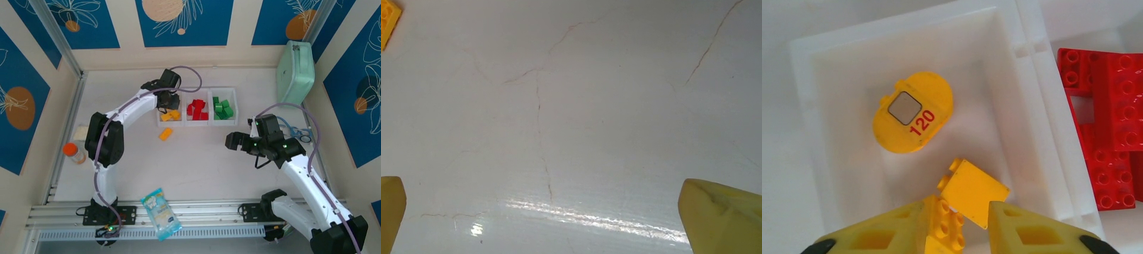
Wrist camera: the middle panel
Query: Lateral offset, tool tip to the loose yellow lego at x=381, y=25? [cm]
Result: left 19.6
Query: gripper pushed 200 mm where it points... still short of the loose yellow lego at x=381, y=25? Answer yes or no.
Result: yes
